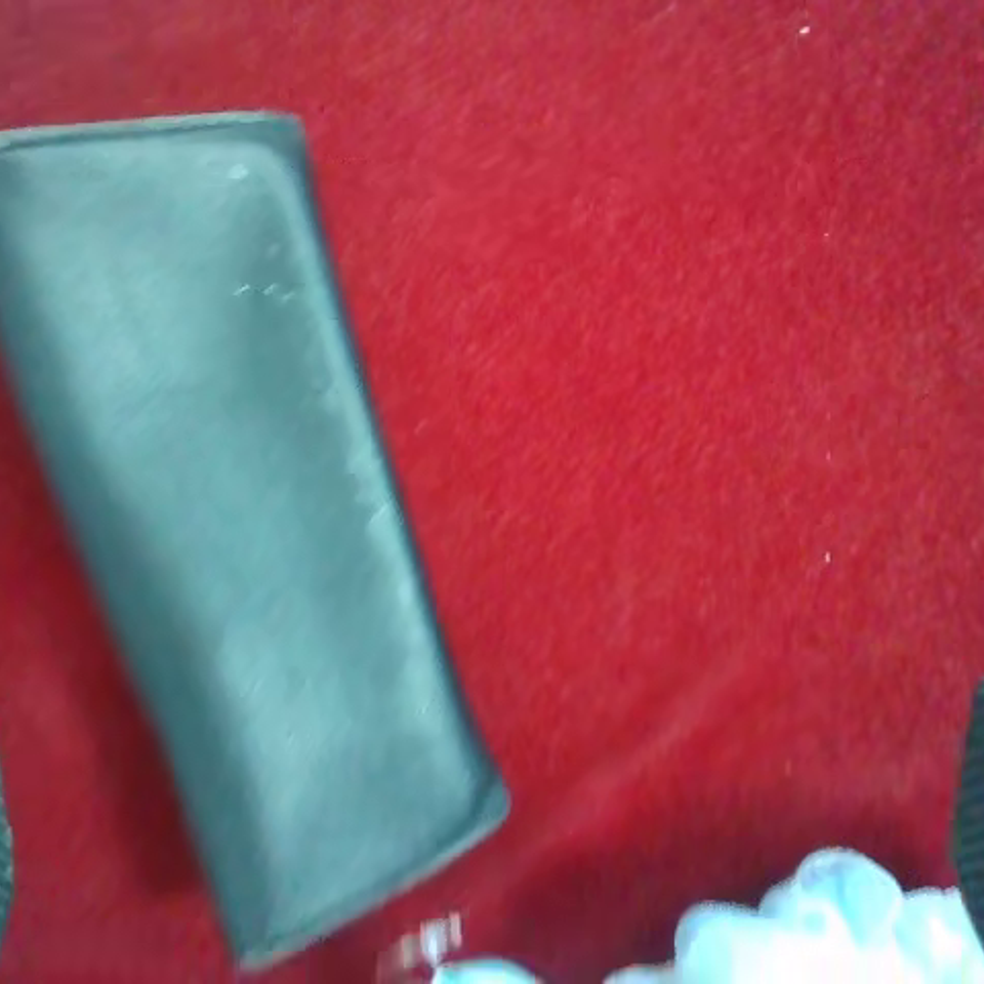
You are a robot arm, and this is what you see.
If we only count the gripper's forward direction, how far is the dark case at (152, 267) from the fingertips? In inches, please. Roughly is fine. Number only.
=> 6
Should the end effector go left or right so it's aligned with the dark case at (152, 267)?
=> left
